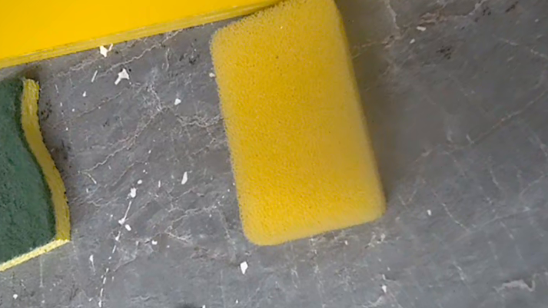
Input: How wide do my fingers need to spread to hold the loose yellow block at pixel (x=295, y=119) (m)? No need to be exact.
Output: 0.07 m.
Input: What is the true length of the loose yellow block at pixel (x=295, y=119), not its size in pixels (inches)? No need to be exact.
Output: 4 in.
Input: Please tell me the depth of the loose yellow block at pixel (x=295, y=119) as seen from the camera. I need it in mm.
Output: 259 mm.
